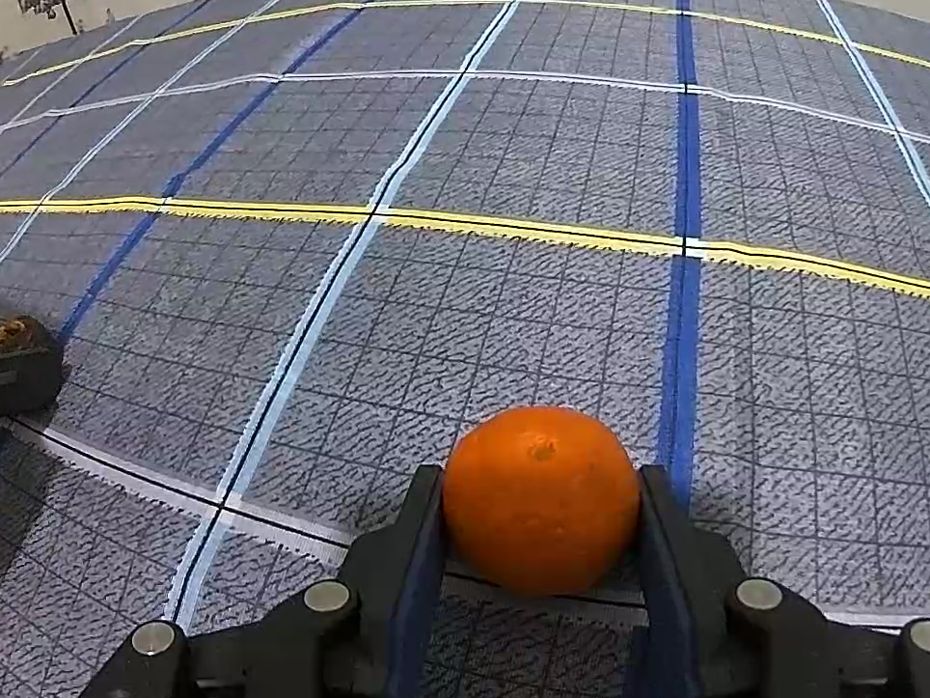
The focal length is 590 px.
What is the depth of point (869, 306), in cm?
15.9
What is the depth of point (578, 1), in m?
0.323
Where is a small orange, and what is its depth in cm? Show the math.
Pixel: (542, 481)
Endpoints: (443, 501), (639, 501)
Span in the image = 639 - 443 = 196 px
True span ≈ 3.5 cm
Depth = focal length · true span / span in the image = 590 · 3.5 / 196 = 10.5 cm
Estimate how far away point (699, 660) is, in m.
0.067
